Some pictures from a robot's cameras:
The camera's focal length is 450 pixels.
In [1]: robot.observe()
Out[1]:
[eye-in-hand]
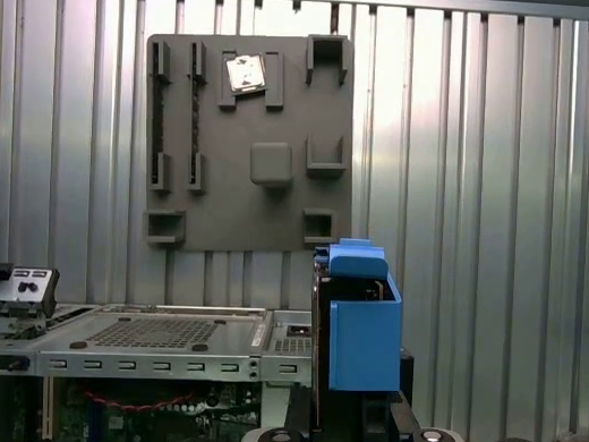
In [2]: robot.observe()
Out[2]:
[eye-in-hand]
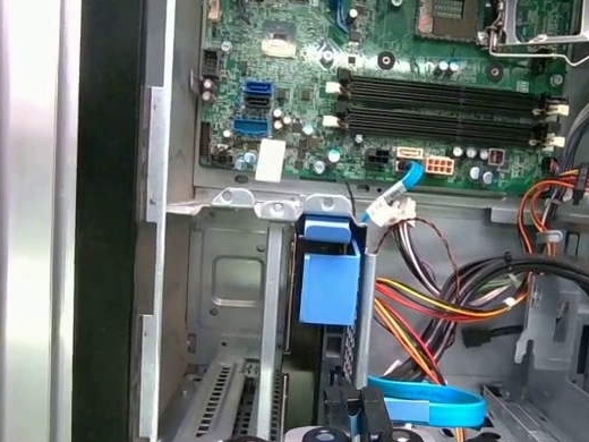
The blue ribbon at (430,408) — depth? 18.8cm
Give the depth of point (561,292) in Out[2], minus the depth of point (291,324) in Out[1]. -17.1cm
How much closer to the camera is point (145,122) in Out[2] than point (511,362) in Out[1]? 31.0cm
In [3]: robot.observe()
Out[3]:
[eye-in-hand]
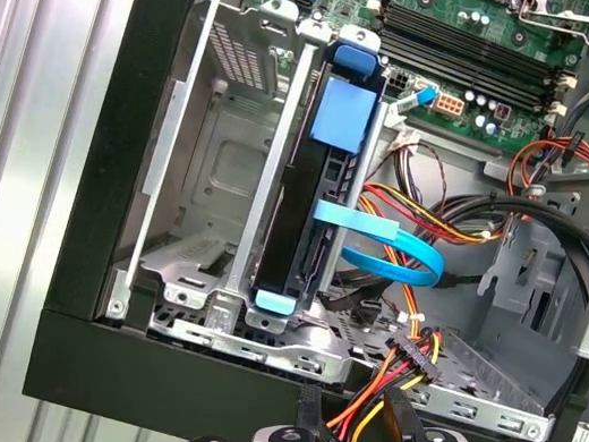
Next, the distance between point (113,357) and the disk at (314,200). 9.9cm
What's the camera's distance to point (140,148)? 16.7cm
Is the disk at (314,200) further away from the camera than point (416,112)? nope
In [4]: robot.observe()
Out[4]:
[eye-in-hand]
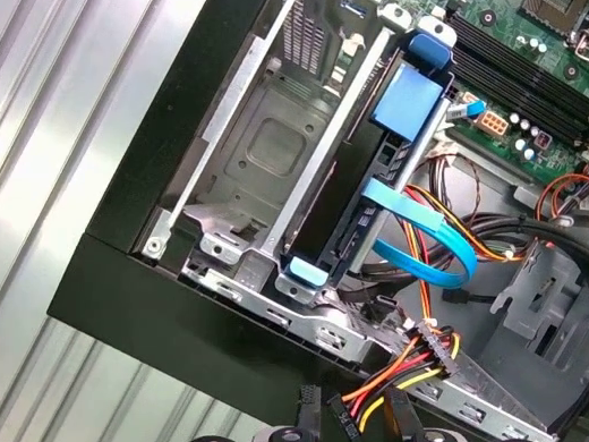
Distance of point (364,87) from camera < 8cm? nope
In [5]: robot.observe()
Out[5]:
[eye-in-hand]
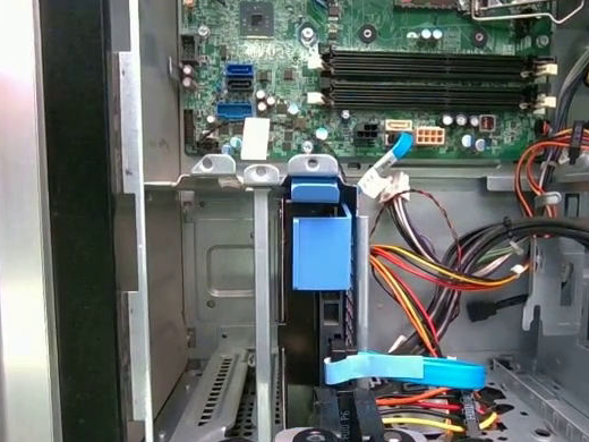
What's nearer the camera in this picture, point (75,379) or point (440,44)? point (75,379)
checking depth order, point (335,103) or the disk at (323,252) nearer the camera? the disk at (323,252)
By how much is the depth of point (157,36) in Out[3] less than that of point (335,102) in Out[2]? 13.0cm
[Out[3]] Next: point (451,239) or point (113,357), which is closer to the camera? point (113,357)
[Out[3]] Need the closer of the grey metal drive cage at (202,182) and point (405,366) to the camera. point (405,366)
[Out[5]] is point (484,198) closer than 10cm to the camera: nope
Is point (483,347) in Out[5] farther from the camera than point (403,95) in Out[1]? nope
